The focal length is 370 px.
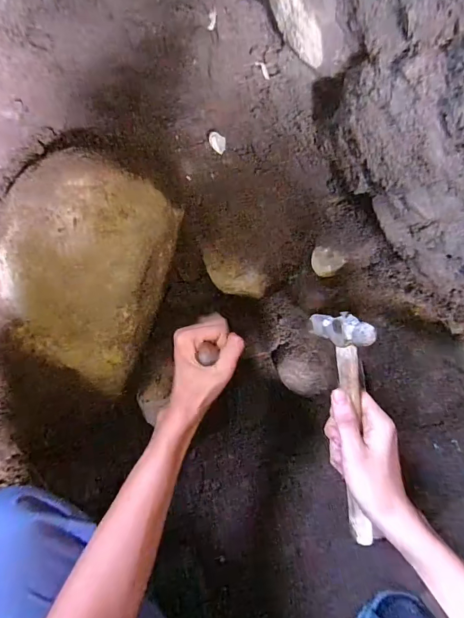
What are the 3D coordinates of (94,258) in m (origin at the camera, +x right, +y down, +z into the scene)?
(-0.166, -0.061, 0.445)

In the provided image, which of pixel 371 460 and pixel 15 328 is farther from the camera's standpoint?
pixel 15 328

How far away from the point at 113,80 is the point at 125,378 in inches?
16.22

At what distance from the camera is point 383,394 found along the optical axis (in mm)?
612

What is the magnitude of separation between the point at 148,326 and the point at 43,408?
0.20 m

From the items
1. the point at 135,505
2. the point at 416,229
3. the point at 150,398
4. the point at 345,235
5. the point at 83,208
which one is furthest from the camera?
the point at 150,398

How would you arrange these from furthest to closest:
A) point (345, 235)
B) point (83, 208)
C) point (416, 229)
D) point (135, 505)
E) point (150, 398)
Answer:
point (150, 398) → point (345, 235) → point (83, 208) → point (416, 229) → point (135, 505)

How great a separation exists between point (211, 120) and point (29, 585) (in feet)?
1.83

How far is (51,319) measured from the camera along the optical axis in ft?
1.64

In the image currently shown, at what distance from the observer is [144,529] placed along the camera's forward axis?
1.100ft

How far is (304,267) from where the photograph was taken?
547 millimetres

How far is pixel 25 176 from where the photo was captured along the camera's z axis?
44.2 centimetres

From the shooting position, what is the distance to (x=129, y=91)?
48.7 cm

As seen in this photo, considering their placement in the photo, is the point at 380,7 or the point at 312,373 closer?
the point at 380,7

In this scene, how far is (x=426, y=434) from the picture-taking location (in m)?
0.59

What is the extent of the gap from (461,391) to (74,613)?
0.53 m

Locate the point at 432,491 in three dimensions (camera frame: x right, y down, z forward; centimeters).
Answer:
(32.5, 29.5, 59.8)

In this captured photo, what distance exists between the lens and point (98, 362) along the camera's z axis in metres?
0.53

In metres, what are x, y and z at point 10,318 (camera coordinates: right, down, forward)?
(-0.314, 0.013, 0.524)

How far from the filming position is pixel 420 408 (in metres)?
0.59

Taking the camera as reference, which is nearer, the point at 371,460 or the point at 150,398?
the point at 371,460

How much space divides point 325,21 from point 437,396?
0.52 meters

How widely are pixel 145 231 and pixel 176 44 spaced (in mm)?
226
